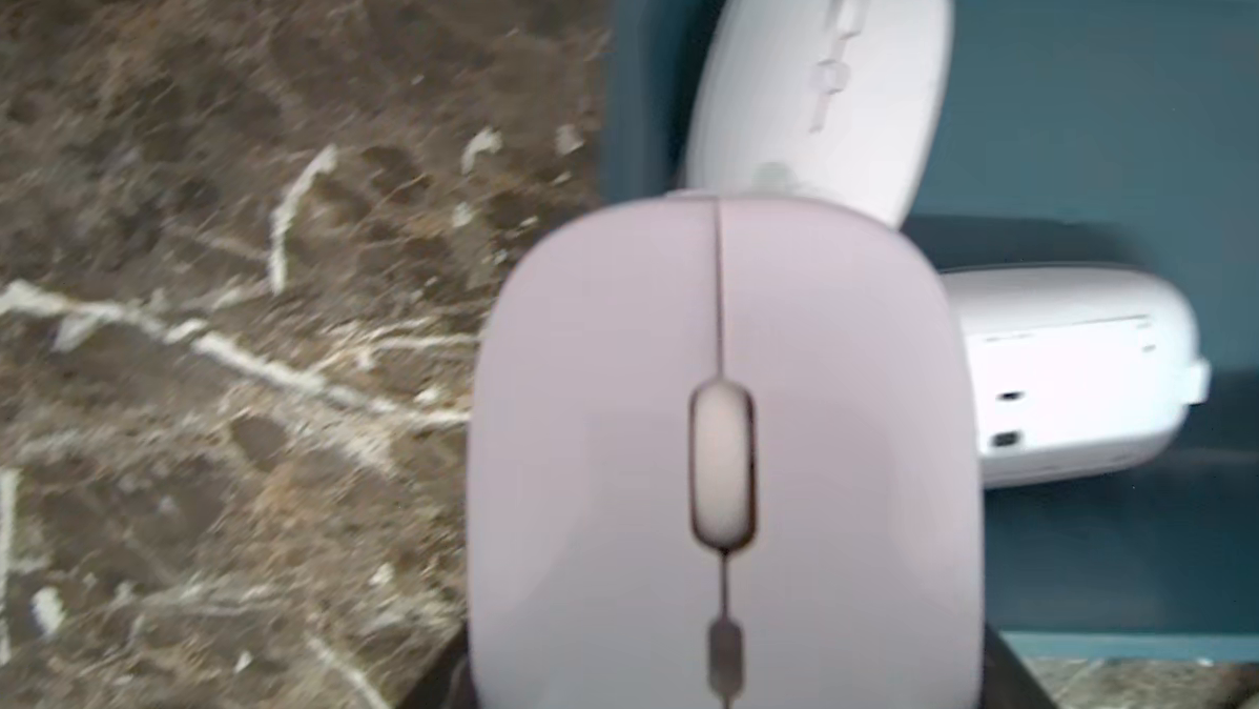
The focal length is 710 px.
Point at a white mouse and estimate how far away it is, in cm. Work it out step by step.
Pixel: (825, 73)
Edges: (713, 40), (945, 84)
Apparent size = sqrt((945 - 713)^2 + (84 - 40)^2) = 236 px
Real size: about 6.0 cm
Depth = focal length * real size / apparent size = 710 * 6.0 / 236 = 18.1 cm
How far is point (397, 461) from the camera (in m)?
0.206
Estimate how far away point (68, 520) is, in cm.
20.6
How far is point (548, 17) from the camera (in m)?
0.198
